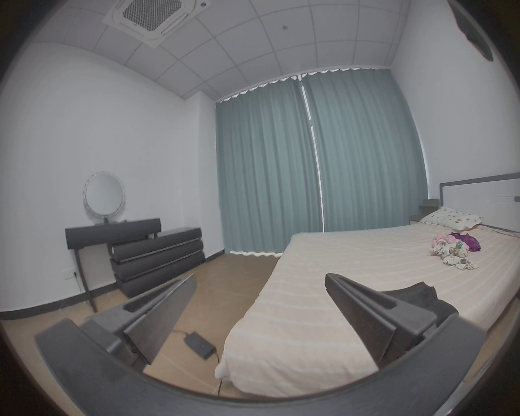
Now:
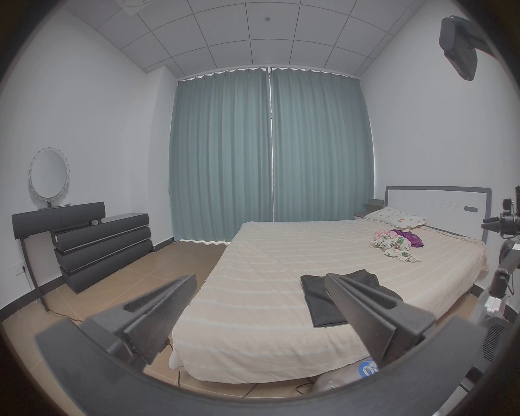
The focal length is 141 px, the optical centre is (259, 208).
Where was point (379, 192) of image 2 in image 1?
[434, 191]
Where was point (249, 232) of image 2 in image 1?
[299, 244]
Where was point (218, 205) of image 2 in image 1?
[267, 217]
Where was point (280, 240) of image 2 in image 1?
[334, 252]
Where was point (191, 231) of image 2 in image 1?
[241, 243]
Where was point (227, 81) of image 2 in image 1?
[262, 96]
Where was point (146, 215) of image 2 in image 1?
[199, 229]
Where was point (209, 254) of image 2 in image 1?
[260, 267]
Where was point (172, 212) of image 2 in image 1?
[223, 225]
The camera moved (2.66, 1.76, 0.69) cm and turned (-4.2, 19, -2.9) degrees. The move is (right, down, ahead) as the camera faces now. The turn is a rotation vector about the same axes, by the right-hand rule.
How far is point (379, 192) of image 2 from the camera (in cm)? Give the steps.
In image 1: (434, 191)
Lens distortion: too large to triangulate
Estimated depth ≈ 177.1 cm
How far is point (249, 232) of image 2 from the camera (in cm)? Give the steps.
In image 1: (299, 244)
Lens distortion: small
Without the rotation = (299, 244) rotated by (4.2, -19, 2.9) degrees = (249, 233)
Shift in y = 233 − 232 = 1 px, too small to triangulate
Estimated depth ≈ 125.7 cm
